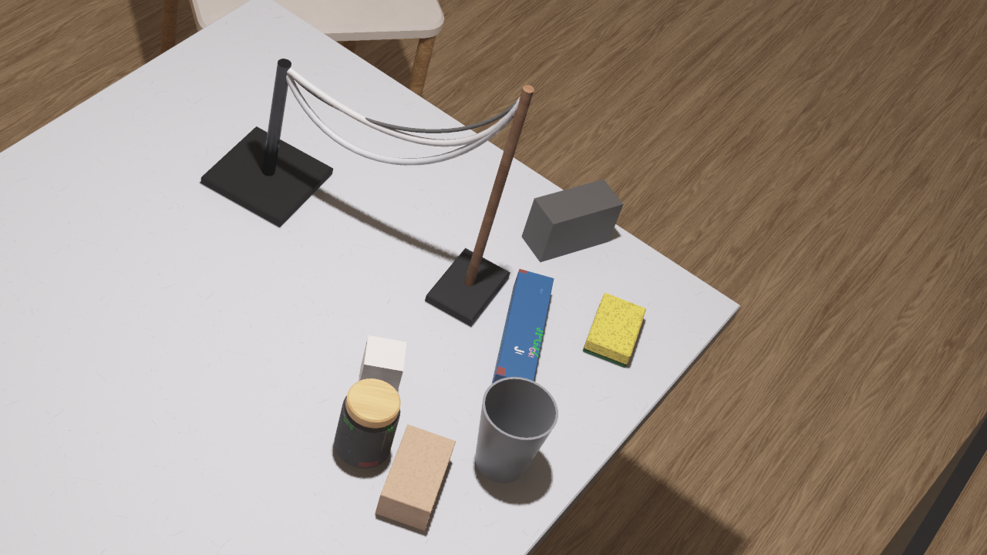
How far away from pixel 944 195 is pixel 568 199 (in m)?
1.661

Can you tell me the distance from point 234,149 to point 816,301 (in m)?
1.479

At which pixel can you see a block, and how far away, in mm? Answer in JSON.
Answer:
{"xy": [571, 220], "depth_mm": 2017}

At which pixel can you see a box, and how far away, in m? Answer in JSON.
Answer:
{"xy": [523, 326], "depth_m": 1.924}

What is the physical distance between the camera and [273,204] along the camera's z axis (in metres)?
2.001

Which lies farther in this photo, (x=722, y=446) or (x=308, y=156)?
(x=722, y=446)

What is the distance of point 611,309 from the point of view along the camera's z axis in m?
1.991

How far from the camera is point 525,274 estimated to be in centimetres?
198.4

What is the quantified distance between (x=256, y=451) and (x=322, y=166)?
1.540ft

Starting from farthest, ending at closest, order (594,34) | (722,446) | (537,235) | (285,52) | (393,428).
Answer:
(594,34) → (722,446) → (285,52) → (537,235) → (393,428)

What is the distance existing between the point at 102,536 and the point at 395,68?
1834 mm

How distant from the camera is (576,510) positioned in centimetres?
264.2

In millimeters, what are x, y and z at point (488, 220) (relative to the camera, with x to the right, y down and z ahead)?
(-6, -70, 1889)

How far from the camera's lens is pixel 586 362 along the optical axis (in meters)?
1.956

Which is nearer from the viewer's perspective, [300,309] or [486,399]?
[486,399]

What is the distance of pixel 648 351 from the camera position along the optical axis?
1992 millimetres

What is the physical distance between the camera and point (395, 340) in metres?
1.833

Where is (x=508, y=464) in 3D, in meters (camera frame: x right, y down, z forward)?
(0.017, 0.216, 1.765)

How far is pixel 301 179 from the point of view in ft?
6.700
